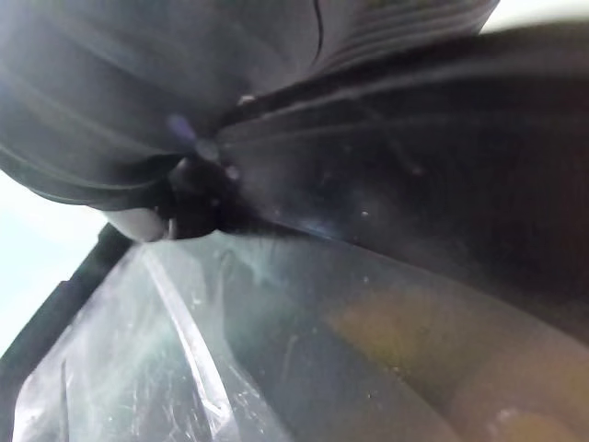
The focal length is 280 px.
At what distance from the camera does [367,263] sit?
0.295 feet

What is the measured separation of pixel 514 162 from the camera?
66 millimetres

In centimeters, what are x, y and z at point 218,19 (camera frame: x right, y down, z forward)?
(-1.0, -3.2, 4.1)

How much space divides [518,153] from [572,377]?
0.164 feet

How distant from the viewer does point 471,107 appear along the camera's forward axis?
0.069 m

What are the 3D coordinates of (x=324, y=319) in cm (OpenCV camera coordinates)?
(1.2, 2.8, 8.9)

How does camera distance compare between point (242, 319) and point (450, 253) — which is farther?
point (242, 319)

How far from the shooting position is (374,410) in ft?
0.225

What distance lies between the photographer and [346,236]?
9.2 cm

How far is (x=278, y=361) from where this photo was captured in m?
0.089

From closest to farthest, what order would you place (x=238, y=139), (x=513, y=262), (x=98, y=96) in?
(x=98, y=96) → (x=513, y=262) → (x=238, y=139)

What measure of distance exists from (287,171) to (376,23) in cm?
3.7

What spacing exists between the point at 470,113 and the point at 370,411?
0.257 feet

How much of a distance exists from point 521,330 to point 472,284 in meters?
0.014

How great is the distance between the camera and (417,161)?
0.251 ft

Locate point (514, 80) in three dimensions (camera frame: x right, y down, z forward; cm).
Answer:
(2.9, -2.0, 3.5)

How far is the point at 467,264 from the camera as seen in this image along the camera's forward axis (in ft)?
0.245

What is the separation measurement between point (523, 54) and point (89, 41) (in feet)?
0.185

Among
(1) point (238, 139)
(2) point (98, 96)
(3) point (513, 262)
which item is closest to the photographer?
(2) point (98, 96)

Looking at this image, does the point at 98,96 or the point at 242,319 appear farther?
the point at 242,319

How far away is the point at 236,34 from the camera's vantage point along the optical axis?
0.045 m

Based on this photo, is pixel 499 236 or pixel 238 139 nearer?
pixel 499 236
